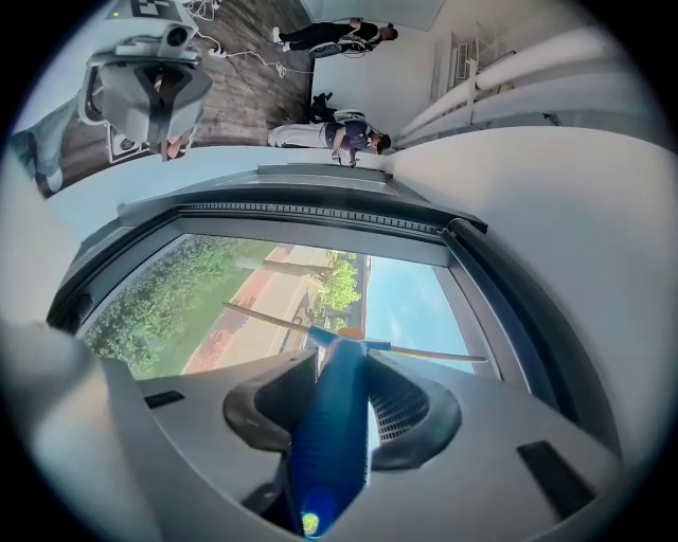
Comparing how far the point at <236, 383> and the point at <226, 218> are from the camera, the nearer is the point at <236, 383>.
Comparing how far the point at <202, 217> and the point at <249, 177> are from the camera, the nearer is the point at <202, 217>.
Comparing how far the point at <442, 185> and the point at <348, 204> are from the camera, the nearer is the point at <348, 204>.
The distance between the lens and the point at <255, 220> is 328 millimeters.
